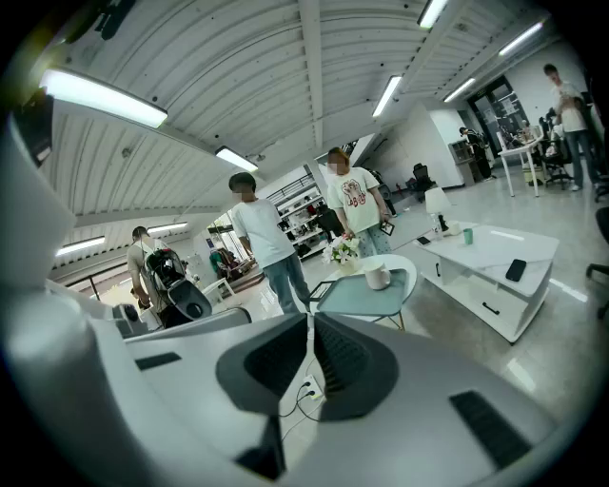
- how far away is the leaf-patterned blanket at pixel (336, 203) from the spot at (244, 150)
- No leaf-patterned blanket in this image
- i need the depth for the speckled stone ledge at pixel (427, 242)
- Not visible
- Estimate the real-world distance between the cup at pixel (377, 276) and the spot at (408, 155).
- 5.12 m
